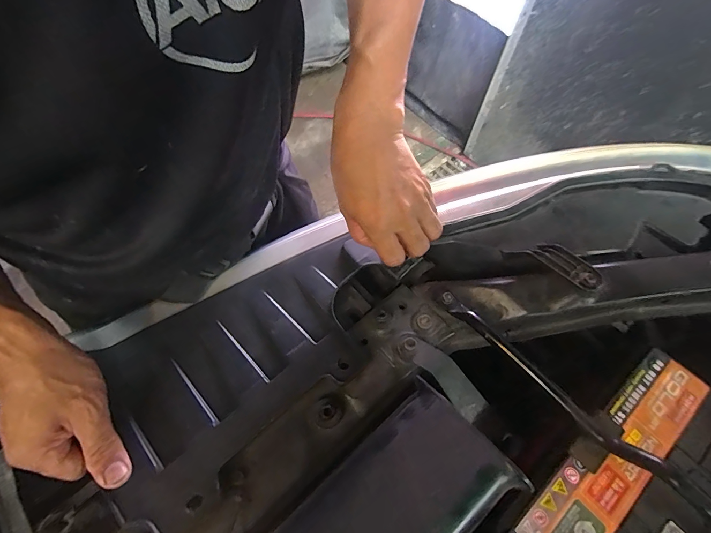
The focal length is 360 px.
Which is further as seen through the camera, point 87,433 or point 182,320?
point 182,320

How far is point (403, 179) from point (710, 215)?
0.335 m

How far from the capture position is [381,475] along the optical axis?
276mm

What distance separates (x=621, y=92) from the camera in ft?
3.630

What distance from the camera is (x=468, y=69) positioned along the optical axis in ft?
5.071

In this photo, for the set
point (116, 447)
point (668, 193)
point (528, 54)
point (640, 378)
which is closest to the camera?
point (116, 447)

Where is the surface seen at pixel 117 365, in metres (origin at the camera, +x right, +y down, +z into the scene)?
(-0.237, 0.098, 0.356)

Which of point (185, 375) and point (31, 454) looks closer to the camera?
point (31, 454)

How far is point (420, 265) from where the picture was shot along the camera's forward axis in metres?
0.432

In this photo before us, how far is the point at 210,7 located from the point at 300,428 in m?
0.324

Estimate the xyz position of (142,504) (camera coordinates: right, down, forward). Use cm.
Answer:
(-17.1, 19.1, 28.9)

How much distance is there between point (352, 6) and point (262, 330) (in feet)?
1.011

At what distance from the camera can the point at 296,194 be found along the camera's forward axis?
0.463 metres

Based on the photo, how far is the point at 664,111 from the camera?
1.067 meters

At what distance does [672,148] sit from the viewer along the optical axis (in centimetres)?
41.4

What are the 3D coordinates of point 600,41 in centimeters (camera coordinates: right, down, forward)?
(72.0, -66.2, 108.2)

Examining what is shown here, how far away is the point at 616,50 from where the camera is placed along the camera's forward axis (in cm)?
106.5

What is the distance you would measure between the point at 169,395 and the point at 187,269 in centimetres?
12.6

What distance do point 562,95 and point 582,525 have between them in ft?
4.382

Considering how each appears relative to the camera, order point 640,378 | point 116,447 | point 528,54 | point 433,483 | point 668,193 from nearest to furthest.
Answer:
1. point 433,483
2. point 116,447
3. point 640,378
4. point 668,193
5. point 528,54

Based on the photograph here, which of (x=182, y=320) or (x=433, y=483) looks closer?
(x=433, y=483)

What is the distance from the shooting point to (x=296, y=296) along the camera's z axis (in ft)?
1.278

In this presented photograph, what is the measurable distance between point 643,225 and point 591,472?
259 millimetres
